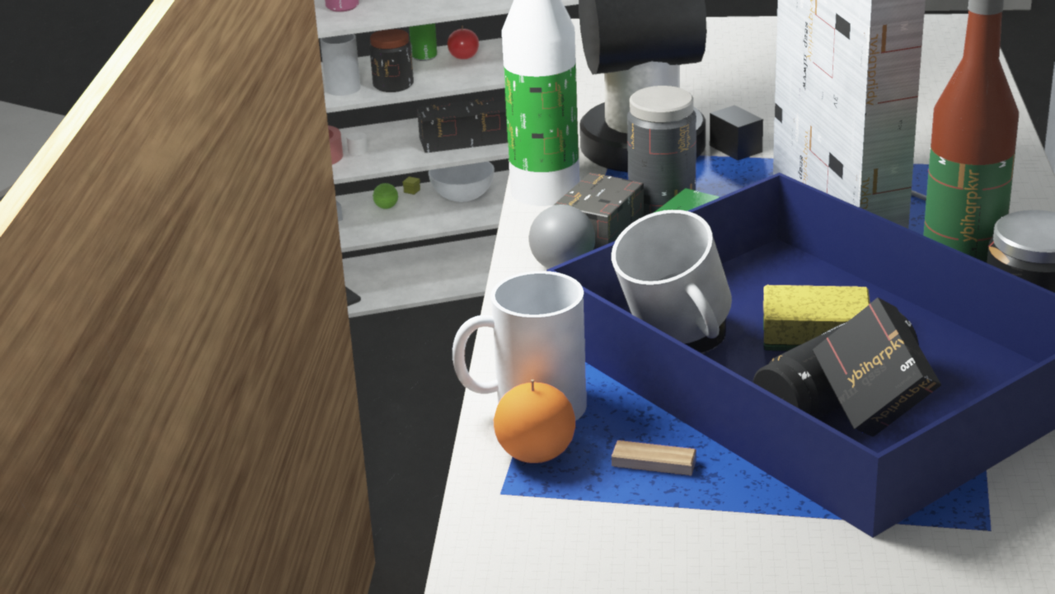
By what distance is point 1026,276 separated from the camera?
1538 millimetres

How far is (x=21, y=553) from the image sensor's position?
1331mm

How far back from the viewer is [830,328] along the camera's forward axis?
1560 mm

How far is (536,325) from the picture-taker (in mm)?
1437

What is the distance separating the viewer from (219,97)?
1897 mm

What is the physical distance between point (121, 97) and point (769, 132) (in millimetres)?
781

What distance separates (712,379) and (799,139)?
0.451m

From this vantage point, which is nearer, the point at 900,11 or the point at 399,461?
the point at 900,11

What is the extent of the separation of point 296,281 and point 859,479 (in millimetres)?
1109

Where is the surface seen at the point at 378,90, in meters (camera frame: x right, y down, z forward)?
(-0.293, -0.406, 3.405)

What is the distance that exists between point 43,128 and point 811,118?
1.379 meters

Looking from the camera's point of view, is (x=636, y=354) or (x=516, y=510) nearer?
(x=516, y=510)

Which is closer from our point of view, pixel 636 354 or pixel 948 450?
pixel 948 450

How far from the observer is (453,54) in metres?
3.505

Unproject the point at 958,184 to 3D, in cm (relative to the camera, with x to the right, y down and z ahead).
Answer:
(39.2, -10.2, 157.6)

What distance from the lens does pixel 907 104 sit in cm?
164.9

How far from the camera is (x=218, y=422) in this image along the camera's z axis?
74.62 inches
